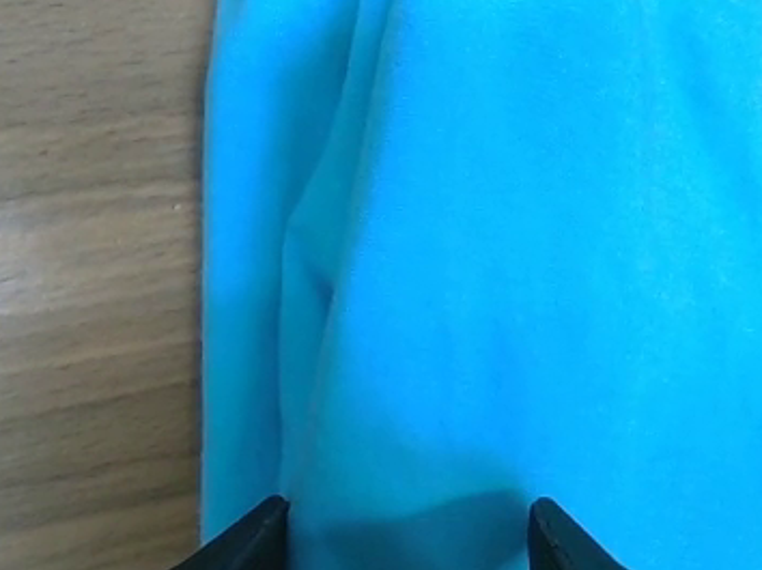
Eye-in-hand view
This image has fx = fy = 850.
Input: Project the fingertip-to-cloth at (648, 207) vector onto the approach axis: how long is it?
Output: 1.9 inches
Input: Tell me whether the cloth is left or right of the end effector.
Output: right
